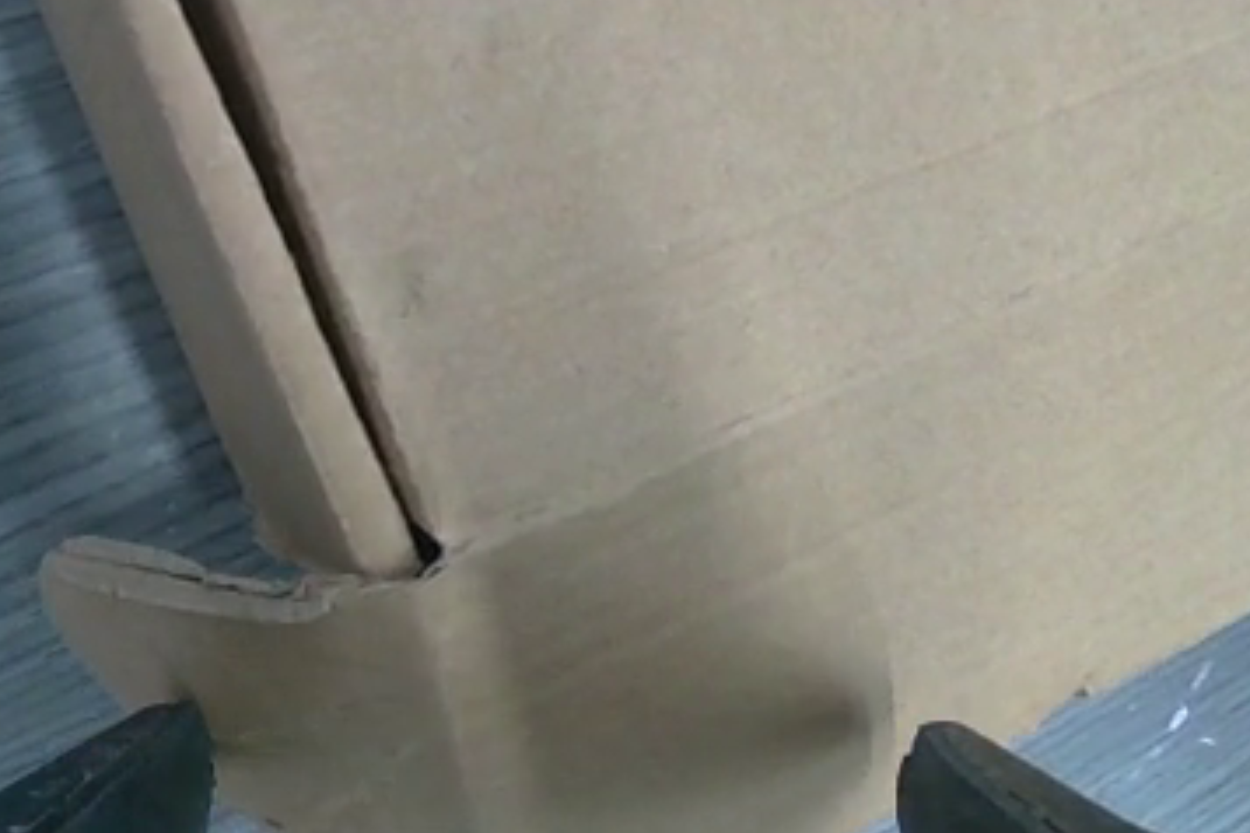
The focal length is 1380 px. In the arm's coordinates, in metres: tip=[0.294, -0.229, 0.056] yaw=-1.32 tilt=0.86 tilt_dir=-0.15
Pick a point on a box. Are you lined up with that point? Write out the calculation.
Box: pixel (821, 232)
Spot straight below the gripper: (541, 729)
Gap right in the picture: about 0.019 m
Gap up in the picture: about 0.051 m
Picture right, in the arm's axes = (cos(yaw), sin(yaw)) = (cos(-1.32), sin(-1.32)) = (0.248, -0.969)
Picture up, in the arm's axes = (-sin(yaw), cos(yaw)) = (0.969, 0.248)
Move = gap right * picture right + gap up * picture up = 0.019 * (0.248, -0.969) + 0.051 * (0.969, 0.248) = (0.054, -0.006) m
Goal = tip + move = (0.294, -0.229) + (0.054, -0.006) = (0.348, -0.235) m
Distance to move = sqrt(0.054^2 + (-0.006)^2) = 0.054 m
Lined up (within 0.02 m)? 0.054 >= 0.02, so no
